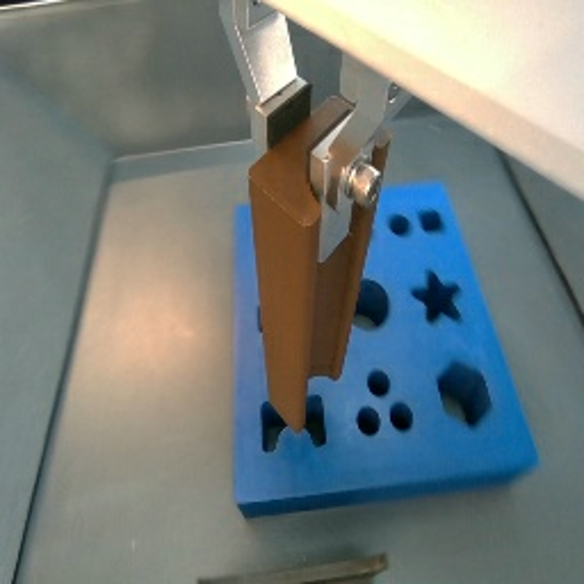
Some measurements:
Prompt: How much further from the camera does the spot at pixel column 108, row 67 appear to be than the spot at pixel column 325, row 163?
Response: 33.7 centimeters farther.

Prompt: Which has the larger distance to the camera, the spot at pixel column 197, row 409 or the spot at pixel column 290, row 555?
Response: That would be the spot at pixel column 197, row 409.

Prompt: Do you think the spot at pixel column 174, row 557 or the spot at pixel column 138, row 423 is closer to the camera?
Response: The nearer one is the spot at pixel column 174, row 557.

Prompt: Report the depth value at the spot at pixel column 28, row 347.
Response: About 34.5 centimeters from the camera.

